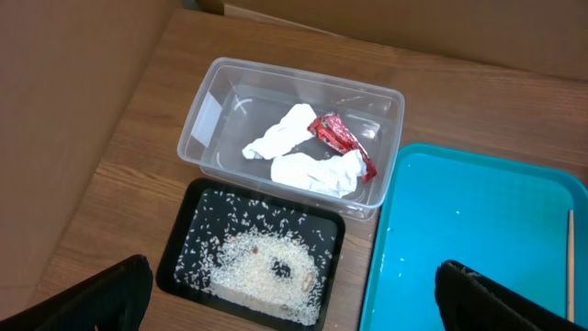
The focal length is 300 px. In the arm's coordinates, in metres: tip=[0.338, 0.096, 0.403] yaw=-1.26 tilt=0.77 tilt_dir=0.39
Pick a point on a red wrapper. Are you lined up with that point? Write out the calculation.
Red wrapper: pixel (327, 128)
Going straight down, the gripper lands at: (314, 263)
Gap right in the picture ≈ 0.025 m
Gap up in the picture ≈ 0.220 m
Picture right, in the arm's axes = (cos(yaw), sin(yaw)) = (cos(-1.26), sin(-1.26)) = (0.306, -0.952)
Picture up, in the arm's axes = (-sin(yaw), cos(yaw)) = (0.952, 0.306)
Move = gap right * picture right + gap up * picture up = 0.025 * (0.306, -0.952) + 0.220 * (0.952, 0.306) = (0.217, 0.044) m
Target = tip + move = (0.338, 0.096) + (0.217, 0.044) = (0.555, 0.140) m
Distance to move = sqrt(0.217^2 + 0.044^2) = 0.221 m
Lined up (within 0.02 m)? 0.221 >= 0.02, so no
